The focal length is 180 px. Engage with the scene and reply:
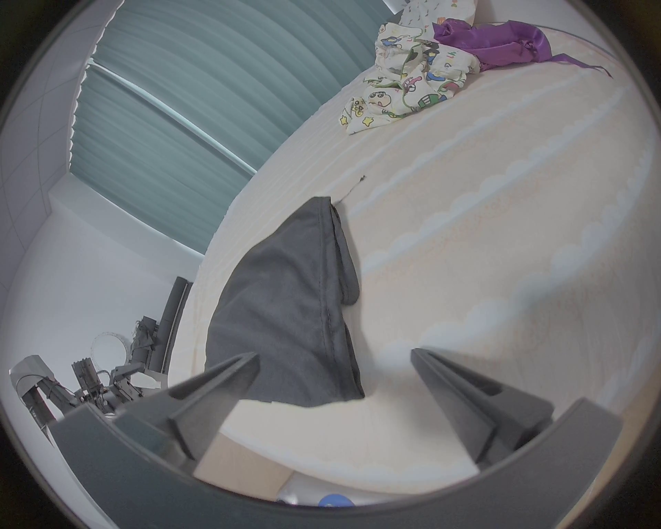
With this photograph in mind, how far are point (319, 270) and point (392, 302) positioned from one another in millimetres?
70

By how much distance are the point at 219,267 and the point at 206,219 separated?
180.7cm

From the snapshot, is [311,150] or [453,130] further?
[311,150]

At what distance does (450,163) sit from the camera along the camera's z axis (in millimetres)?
131

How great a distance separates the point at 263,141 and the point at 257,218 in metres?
1.310

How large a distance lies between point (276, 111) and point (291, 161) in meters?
1.103

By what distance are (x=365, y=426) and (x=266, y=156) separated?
5.963 ft

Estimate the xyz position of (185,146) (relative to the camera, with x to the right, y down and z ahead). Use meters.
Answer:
(-1.341, -1.094, 1.171)

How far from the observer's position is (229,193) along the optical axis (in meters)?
1.657

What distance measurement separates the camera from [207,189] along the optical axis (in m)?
1.576

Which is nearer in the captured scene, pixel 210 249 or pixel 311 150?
pixel 311 150

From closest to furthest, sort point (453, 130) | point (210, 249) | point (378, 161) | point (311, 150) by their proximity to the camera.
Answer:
point (453, 130), point (378, 161), point (311, 150), point (210, 249)

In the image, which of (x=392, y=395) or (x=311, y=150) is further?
(x=311, y=150)

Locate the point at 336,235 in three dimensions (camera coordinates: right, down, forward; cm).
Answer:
(0.6, -2.9, 17.6)

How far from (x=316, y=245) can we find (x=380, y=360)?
0.120m

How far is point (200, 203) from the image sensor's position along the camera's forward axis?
168.3 cm

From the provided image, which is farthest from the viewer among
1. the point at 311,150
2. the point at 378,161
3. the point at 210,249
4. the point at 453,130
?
the point at 210,249

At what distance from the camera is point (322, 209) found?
0.650 feet

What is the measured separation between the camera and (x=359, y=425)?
0.090 meters

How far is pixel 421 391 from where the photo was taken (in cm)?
8.0

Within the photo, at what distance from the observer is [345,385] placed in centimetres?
10.3

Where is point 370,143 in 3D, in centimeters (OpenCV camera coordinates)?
(6.2, -18.7, 24.0)

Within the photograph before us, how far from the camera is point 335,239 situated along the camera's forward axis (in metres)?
0.172
